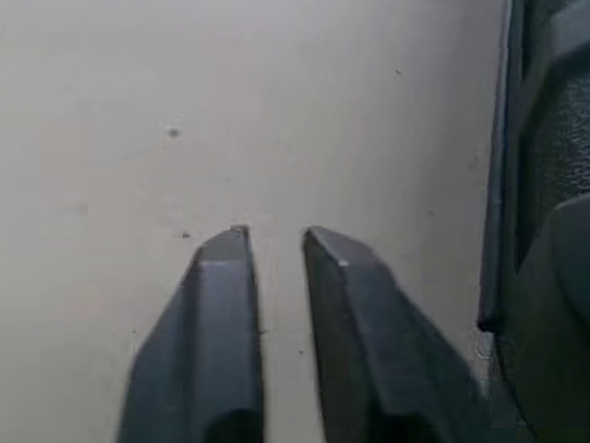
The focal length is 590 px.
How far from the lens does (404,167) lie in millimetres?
172

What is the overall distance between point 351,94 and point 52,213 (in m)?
0.10

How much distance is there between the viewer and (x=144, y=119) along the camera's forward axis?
0.19 meters

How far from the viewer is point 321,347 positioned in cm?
8.2

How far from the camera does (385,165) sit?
0.17 metres

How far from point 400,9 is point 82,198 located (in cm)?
13.4

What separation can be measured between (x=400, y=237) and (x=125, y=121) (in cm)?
9.4

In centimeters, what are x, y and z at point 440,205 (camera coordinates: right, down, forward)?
(3.9, -0.4, 16.3)

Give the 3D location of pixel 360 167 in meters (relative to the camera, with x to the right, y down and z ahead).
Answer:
(0.018, -0.016, 0.173)

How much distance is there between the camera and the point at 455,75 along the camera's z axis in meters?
0.20

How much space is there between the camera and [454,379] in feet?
0.22

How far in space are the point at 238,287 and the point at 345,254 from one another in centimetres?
1.7

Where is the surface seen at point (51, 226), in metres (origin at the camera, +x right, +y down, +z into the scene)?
(-0.068, 0.001, 0.158)

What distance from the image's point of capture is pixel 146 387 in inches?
2.57

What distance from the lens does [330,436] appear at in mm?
77

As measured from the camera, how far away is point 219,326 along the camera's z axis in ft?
0.23

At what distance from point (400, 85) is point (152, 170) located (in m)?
0.09

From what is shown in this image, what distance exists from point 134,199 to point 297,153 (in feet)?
0.16
